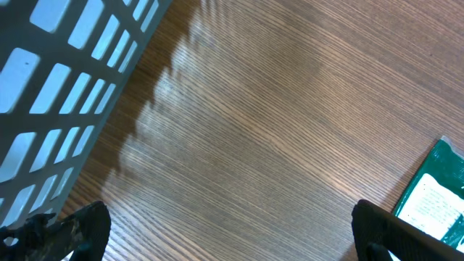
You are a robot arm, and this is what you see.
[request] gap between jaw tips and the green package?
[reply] 24.8 centimetres.
